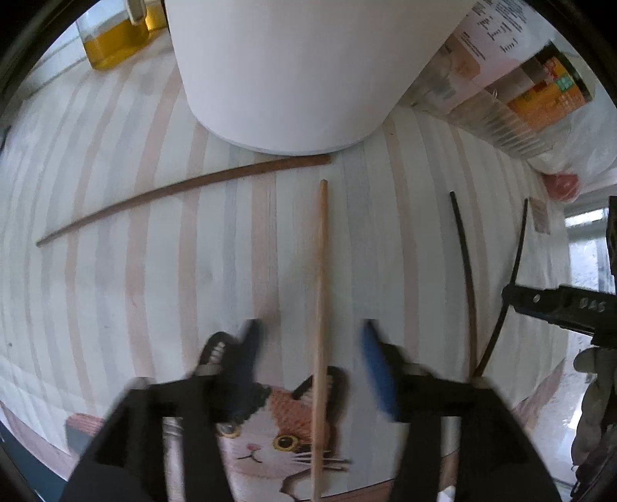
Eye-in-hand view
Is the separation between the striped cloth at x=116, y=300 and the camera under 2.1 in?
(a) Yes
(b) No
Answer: b
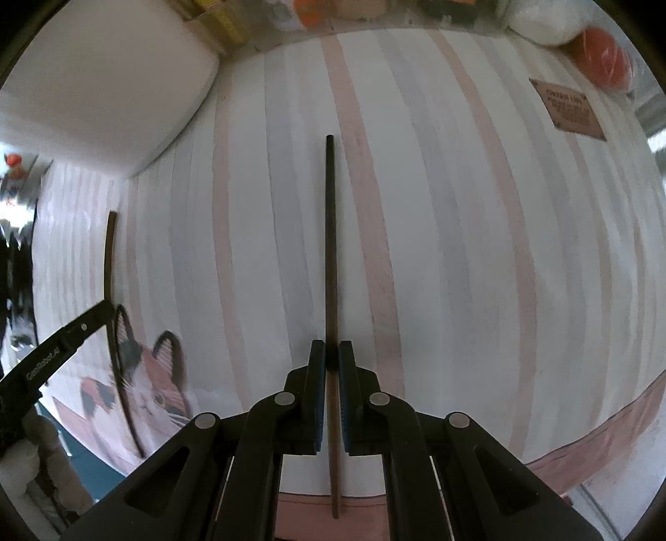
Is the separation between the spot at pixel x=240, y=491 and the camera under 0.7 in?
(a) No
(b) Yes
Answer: a
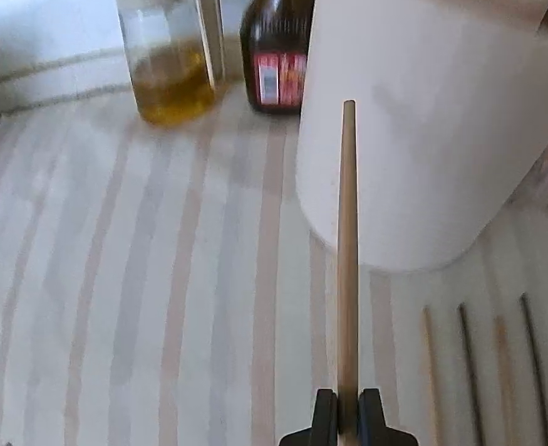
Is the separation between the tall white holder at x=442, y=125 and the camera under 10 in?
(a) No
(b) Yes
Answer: b
